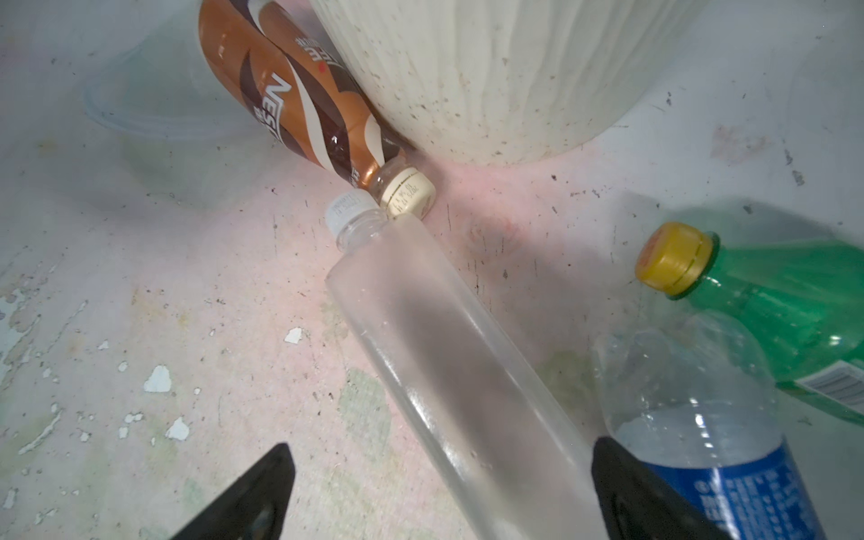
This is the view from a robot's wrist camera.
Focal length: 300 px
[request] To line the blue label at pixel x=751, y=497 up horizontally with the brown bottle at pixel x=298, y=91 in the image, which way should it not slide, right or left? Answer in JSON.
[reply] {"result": "right"}
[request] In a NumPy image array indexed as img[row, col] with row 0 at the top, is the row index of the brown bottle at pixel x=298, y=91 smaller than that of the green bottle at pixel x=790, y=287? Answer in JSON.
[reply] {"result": "yes"}
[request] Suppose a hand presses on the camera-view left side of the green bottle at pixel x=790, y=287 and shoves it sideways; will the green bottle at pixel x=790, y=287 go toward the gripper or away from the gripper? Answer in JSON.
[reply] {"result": "away from the gripper"}
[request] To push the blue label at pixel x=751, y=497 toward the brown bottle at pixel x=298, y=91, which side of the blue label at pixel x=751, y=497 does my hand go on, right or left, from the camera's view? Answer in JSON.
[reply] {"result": "right"}
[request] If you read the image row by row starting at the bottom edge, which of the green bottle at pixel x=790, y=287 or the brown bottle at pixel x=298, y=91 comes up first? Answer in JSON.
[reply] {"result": "the green bottle"}
